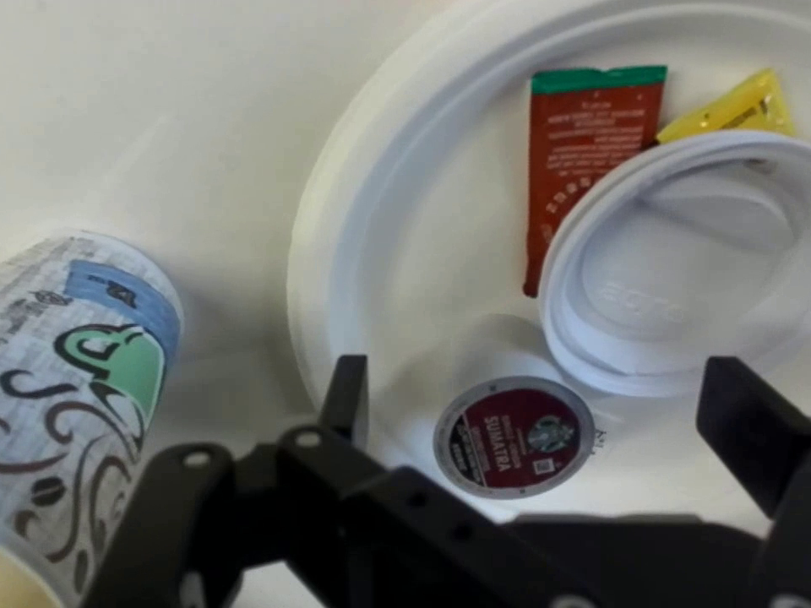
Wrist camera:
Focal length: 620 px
true width of the coffee capsule = 0.05 m
range to the yellow packet seen at (741, 110) = 0.17 m
Distance (the red packet seen at (589, 143), the white plate seen at (327, 245)) = 0.08 m
